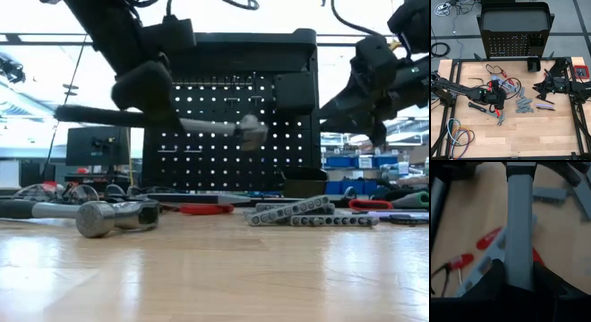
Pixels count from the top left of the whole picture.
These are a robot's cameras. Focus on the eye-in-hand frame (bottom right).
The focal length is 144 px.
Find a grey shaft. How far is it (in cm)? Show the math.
Pixel: (518, 228)
Edge pixels: (506, 226), (532, 226)
Size in pixels = 532 - 506 = 26 px
Physical size ≈ 1.8 cm
Distance from the camera = focal length × physical size / size in pixels = 144 × 1.8 / 26 = 10.0 cm
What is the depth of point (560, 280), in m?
0.07
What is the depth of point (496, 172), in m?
0.34
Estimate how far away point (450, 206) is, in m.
0.40
